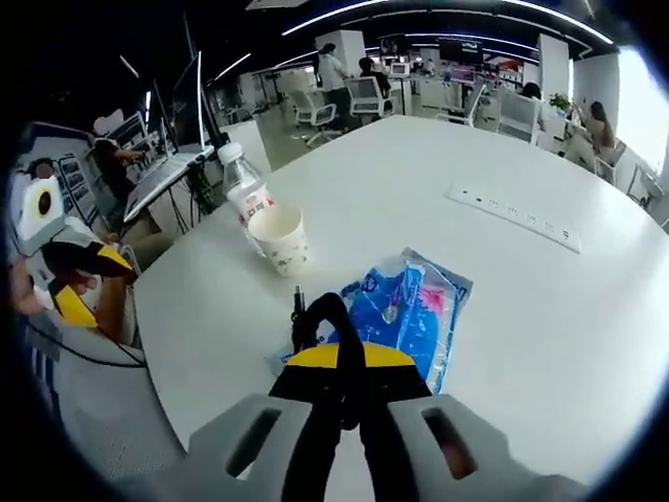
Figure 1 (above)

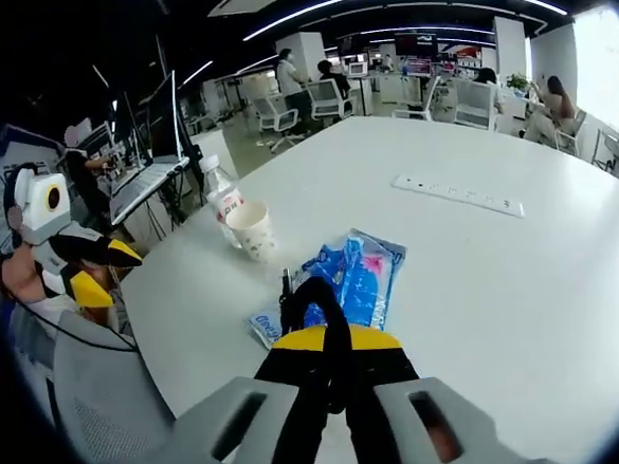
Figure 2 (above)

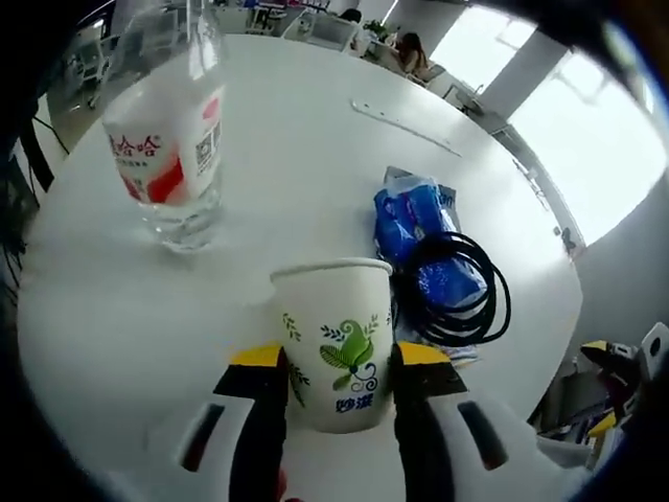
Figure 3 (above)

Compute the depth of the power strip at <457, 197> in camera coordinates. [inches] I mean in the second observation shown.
Close to 15 inches.
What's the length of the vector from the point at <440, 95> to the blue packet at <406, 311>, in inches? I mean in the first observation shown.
It's about 187 inches.
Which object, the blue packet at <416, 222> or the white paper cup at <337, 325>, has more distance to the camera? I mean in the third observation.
The blue packet.
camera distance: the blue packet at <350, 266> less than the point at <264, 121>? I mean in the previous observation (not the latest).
yep
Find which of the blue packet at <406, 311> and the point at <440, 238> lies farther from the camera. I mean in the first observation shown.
The point at <440, 238> is the more distant one.
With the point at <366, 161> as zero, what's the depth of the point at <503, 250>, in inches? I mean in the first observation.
My estimate is -10 inches.
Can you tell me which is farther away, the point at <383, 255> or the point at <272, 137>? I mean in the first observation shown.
the point at <272, 137>
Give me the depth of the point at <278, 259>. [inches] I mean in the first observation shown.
Roughly 10 inches.
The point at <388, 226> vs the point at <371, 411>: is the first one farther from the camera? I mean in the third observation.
yep
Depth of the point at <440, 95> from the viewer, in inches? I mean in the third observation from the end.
It's about 132 inches away.
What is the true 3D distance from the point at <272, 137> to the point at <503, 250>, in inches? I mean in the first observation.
About 167 inches.
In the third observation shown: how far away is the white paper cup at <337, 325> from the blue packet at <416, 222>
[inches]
That's roughly 6 inches.
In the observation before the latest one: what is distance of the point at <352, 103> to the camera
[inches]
The depth is 111 inches.
